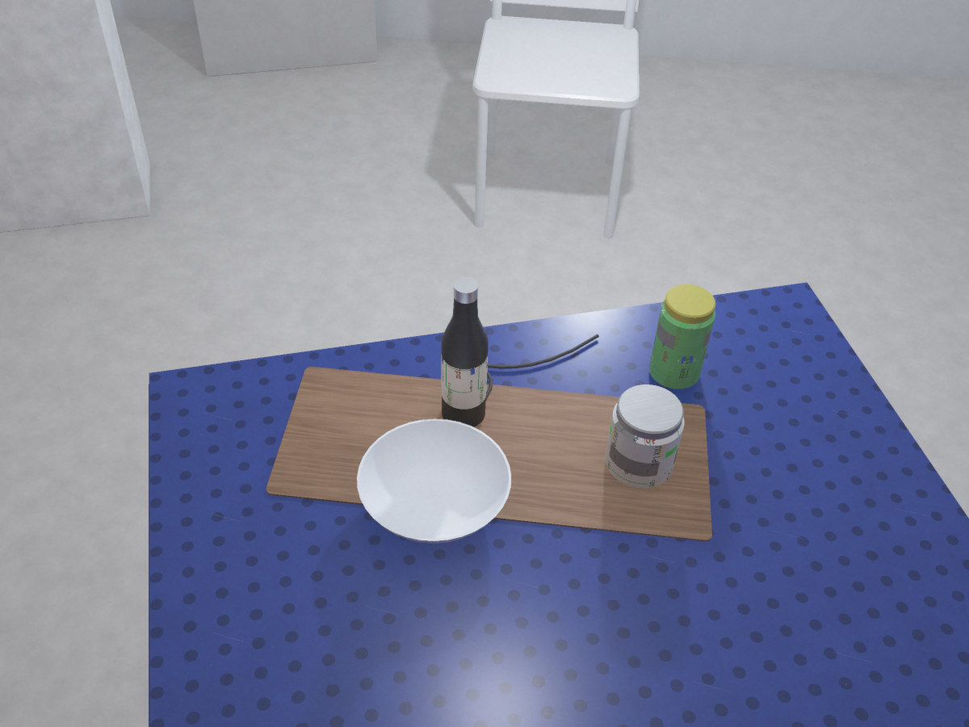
Straight-line distance, the bottle at (464, 358) to the bowl at (434, 481): 0.5 feet.
The surface at (526, 355) and the jar at (644, 436) sit about 1.0 feet from each other.
From the viewpoint of this photo, the bowl at (434, 481) is 4.3 feet away.
